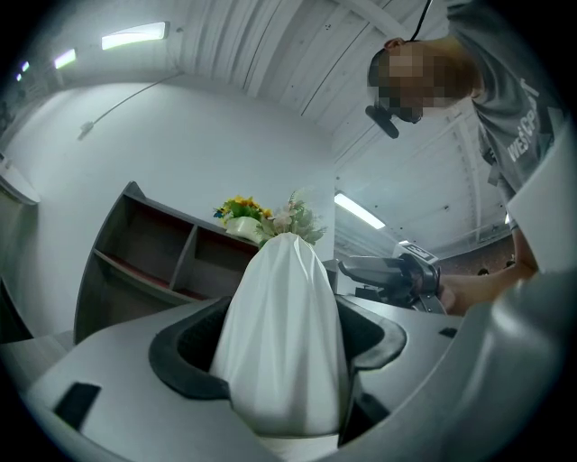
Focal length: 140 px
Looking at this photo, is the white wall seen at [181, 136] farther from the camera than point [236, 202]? Yes.
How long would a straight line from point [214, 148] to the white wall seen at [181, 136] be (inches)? Approx. 8.5 in.
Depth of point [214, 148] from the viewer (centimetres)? Approx. 62.4 cm.
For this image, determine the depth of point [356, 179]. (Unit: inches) Approx. 73.4 in.
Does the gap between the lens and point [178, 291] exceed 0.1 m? Yes.
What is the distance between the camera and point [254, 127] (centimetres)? Approx. 83.0 cm.
